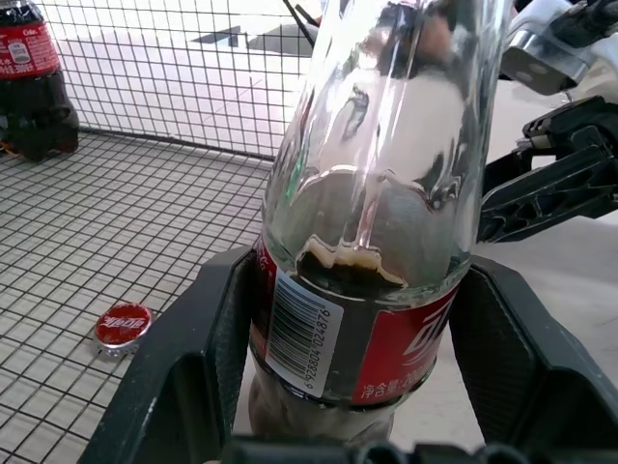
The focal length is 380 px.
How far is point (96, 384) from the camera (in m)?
0.162
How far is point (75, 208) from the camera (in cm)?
26.7
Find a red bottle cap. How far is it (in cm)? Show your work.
Position in the image: (122, 324)
Opposite edges: (105, 352), (136, 303)
Span in pixels = sqrt((136 - 105)^2 + (352 - 303)^2) = 58 px
True span ≈ 2.6 cm
Distance = focal length * true span / span in pixels = 380 * 2.6 / 58 = 17.0 cm
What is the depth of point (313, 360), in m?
0.076
